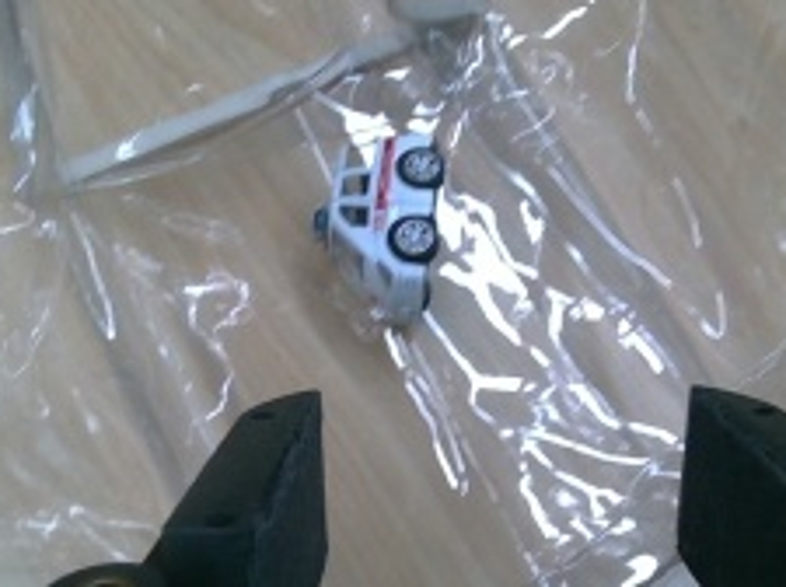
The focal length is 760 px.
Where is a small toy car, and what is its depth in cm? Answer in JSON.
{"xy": [375, 221], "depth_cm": 24.6}
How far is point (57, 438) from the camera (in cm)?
25.9
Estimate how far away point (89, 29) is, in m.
0.302
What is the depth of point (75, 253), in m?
0.274
